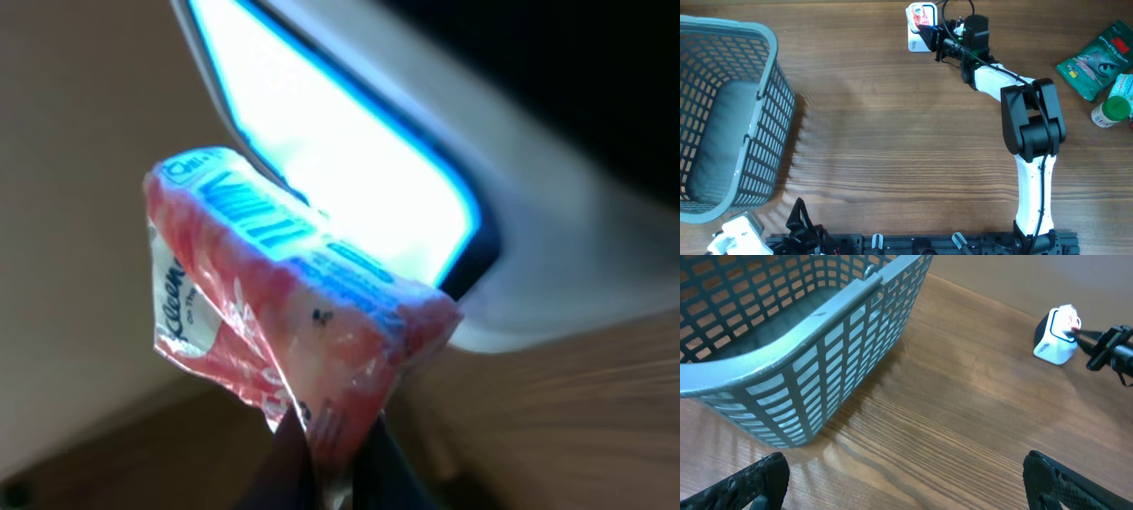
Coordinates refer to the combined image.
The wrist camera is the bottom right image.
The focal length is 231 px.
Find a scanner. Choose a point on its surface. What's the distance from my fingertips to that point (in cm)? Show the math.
Where the fingertips would meet: at (904, 464), depth ≈ 9.5 cm
Scanner: at (1052, 348), depth ≈ 58.0 cm
Ahead = object depth − fingertip depth = 58.0 − 9.5 = 48.5 cm
Right of the fingertips ≈ 37.0 cm
Down from the fingertips ≈ -12.2 cm
Total distance = √(ahead² + right² + down²) = √(48.5² + 37.0² + (-12.2)²) = 62.2 cm
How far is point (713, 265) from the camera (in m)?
0.340
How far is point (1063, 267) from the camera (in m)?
0.598
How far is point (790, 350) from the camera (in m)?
0.141
